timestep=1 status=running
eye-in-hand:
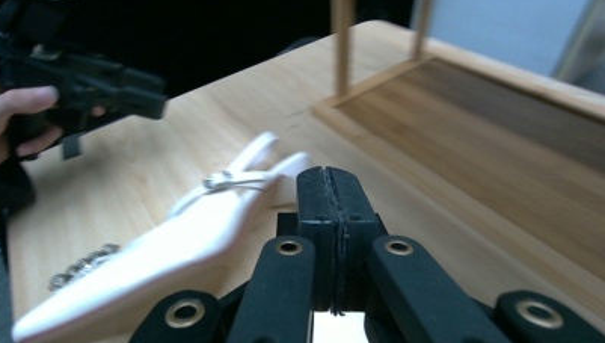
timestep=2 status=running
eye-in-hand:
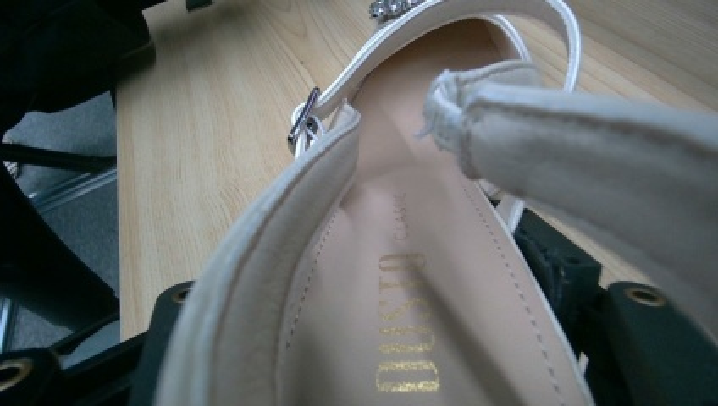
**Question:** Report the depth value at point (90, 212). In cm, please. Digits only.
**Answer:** 104.9

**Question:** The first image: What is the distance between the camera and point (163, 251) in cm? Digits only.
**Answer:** 21.4

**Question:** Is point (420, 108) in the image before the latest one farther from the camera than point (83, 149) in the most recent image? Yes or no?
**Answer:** No.

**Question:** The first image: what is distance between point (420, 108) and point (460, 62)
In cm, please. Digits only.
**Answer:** 12.2

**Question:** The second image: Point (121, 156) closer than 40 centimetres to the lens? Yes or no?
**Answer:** Yes.

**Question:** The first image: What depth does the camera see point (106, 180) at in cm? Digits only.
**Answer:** 34.2

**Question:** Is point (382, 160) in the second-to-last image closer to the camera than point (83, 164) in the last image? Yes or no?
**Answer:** Yes.

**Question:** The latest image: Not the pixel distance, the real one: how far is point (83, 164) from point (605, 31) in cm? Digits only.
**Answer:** 131.9

